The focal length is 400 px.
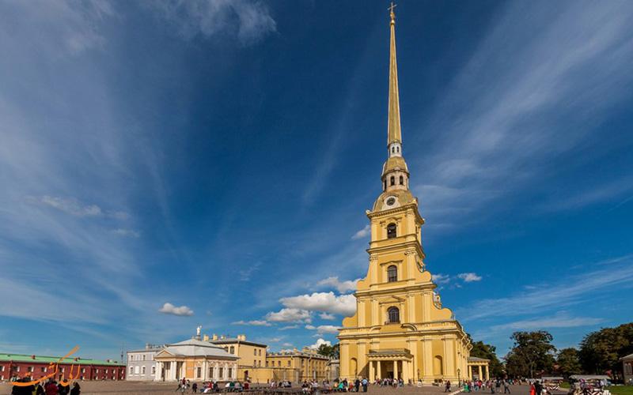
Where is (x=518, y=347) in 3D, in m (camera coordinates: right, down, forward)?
(39.18, 29.06, 77.50)

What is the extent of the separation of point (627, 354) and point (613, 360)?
6.74 ft

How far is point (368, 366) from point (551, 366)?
5102 centimetres

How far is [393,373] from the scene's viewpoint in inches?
1662

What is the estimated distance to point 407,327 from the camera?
44281 millimetres

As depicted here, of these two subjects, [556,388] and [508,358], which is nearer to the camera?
[556,388]

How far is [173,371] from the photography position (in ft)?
178

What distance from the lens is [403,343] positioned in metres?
44.0

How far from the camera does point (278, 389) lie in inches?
1220

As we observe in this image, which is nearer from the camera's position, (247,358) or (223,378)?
(223,378)

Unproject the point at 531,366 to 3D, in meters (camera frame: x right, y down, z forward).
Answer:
(39.82, 31.31, 74.12)

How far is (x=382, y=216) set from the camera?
51.4 metres

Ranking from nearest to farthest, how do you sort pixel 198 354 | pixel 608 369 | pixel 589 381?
pixel 589 381 → pixel 198 354 → pixel 608 369

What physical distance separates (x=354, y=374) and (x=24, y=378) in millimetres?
36302

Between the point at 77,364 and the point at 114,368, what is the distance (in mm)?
9362

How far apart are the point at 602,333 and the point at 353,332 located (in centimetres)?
4336

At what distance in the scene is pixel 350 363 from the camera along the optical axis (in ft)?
153

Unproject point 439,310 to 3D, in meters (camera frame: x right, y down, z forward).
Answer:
(13.56, 12.42, 44.06)

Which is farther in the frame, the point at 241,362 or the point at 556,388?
the point at 241,362

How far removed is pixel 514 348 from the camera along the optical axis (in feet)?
256

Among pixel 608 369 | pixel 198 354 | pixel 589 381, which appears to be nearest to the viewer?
pixel 589 381

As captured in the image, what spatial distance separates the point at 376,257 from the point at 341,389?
63.9ft

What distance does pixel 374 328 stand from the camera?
1820 inches
